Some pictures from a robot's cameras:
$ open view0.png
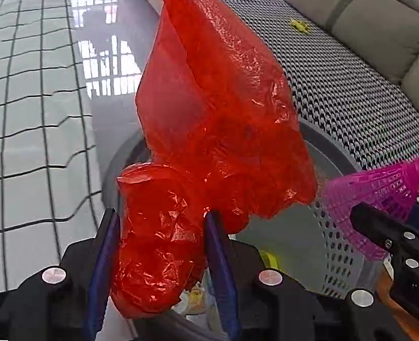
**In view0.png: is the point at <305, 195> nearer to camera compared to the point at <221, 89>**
no

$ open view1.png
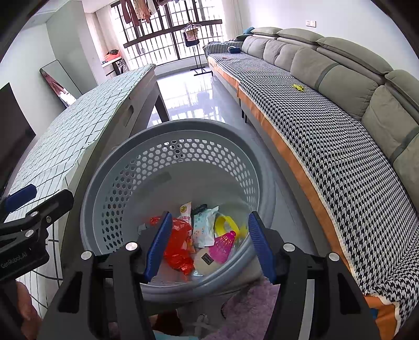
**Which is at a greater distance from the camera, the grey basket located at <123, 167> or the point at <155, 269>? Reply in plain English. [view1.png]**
The grey basket located at <123, 167> is farther.

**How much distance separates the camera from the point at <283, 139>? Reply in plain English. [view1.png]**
The point at <283, 139> sits about 64.9 centimetres away.

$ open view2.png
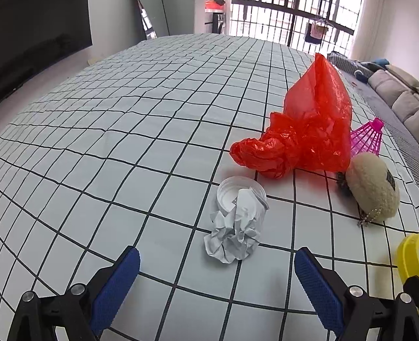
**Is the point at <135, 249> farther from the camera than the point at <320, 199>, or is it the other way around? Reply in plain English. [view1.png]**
I think the point at <320, 199>.

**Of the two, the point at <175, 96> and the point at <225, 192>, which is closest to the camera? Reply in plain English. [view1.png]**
The point at <225, 192>, I think.

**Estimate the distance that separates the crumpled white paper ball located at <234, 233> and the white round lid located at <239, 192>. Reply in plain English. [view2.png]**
Straight line: 2.7 centimetres.

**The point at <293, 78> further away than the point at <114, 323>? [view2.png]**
yes

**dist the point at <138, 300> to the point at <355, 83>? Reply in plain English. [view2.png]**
Roughly 252.3 centimetres in a straight line.

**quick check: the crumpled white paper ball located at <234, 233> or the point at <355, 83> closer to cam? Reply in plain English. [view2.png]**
Looks like the crumpled white paper ball located at <234, 233>.

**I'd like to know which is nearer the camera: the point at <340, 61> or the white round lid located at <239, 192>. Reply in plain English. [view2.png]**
Closer: the white round lid located at <239, 192>

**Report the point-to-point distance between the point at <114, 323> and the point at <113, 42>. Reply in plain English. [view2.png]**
It's about 202.3 centimetres.

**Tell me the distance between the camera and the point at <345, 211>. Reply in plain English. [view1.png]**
About 36.6 centimetres.

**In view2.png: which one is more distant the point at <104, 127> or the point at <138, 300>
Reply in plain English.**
the point at <104, 127>

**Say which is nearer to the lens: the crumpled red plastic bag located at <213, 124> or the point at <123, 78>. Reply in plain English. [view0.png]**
Should be the crumpled red plastic bag located at <213, 124>.

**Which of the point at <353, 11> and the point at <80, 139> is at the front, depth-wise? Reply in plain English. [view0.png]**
The point at <80, 139>, by the look of it.

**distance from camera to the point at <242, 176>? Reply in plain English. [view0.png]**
It's roughly 12.6 centimetres from the lens.

